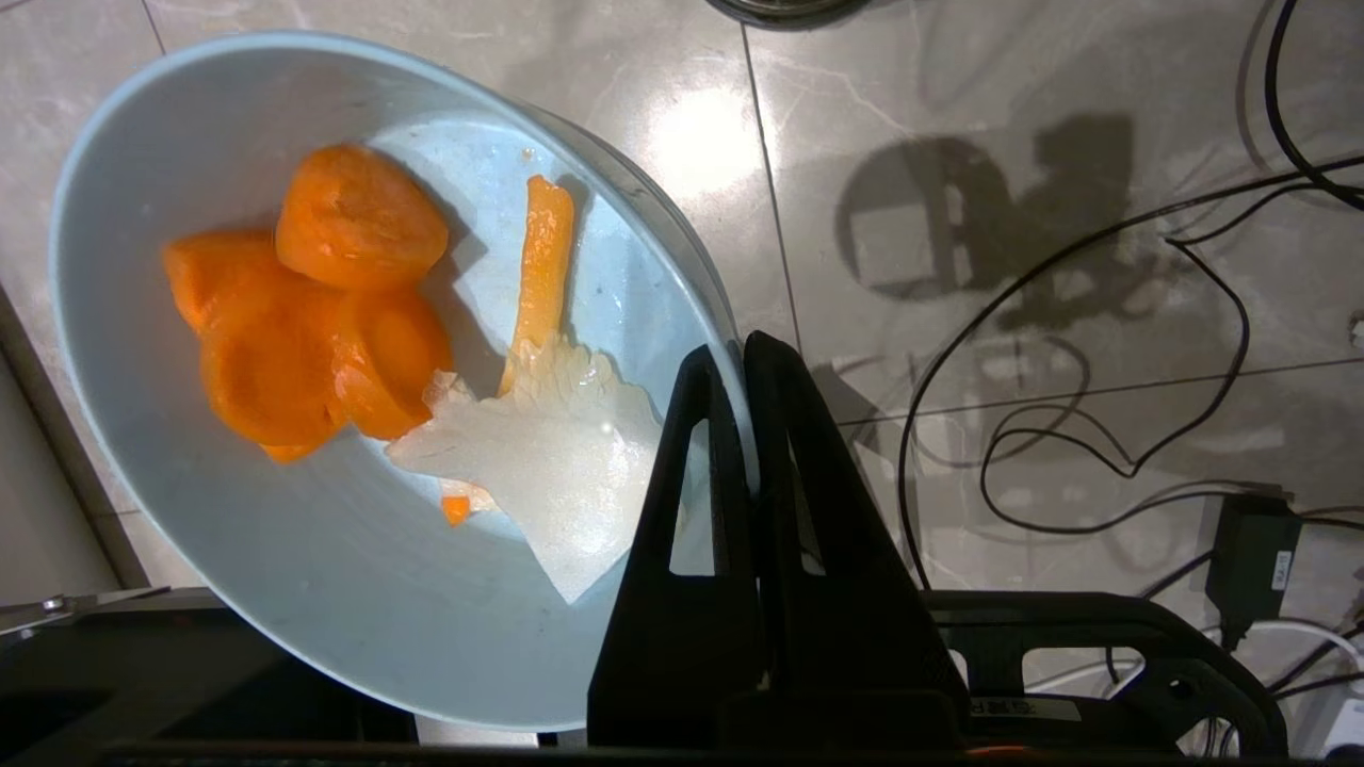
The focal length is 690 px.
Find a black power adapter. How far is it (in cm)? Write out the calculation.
Location: (1257, 520)
Edge pixels: (1251, 623), (1256, 494)
Apparent span = √((1256 - 1251)² + (623 - 494)²) = 129 px
Real span ≈ 12.6 cm
Depth = focal length × real span / apparent span = 690 × 12.6 / 129 = 67.4 cm
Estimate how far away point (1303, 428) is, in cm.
61.3
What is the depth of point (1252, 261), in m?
0.580
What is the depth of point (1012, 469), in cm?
68.0
